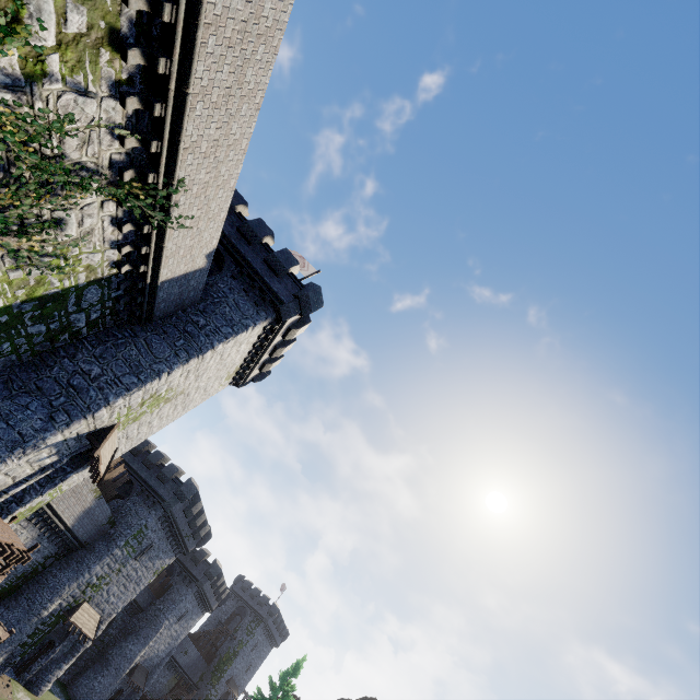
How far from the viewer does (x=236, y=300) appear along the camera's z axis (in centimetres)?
1912

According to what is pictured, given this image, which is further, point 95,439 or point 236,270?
point 236,270

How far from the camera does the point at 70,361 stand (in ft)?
45.3

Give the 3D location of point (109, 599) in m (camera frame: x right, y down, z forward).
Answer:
(-22.53, 23.45, 32.84)

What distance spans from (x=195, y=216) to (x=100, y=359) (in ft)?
24.0

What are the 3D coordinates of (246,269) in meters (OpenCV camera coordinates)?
(-5.91, -4.59, 20.00)

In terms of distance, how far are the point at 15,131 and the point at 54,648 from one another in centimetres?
4183

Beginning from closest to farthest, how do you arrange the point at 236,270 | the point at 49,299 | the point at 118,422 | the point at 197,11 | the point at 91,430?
1. the point at 197,11
2. the point at 49,299
3. the point at 91,430
4. the point at 118,422
5. the point at 236,270

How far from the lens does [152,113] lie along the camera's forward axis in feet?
27.8

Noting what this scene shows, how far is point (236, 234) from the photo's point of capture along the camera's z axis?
20.8m

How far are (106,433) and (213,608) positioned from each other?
51143 mm

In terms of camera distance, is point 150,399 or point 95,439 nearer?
point 95,439

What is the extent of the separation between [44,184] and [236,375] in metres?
18.4

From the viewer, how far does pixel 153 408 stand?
18.2 metres

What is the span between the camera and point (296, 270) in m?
22.2

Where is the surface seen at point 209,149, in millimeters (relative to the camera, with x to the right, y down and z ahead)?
(-4157, -5936, 10352)

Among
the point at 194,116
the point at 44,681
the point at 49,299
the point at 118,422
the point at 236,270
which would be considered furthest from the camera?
the point at 44,681

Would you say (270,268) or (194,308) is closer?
(194,308)

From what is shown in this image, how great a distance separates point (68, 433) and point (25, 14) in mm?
12629

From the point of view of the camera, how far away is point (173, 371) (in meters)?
15.9

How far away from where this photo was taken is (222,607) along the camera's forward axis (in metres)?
68.1

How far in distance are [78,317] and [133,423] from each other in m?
6.97

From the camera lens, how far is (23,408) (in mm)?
12258
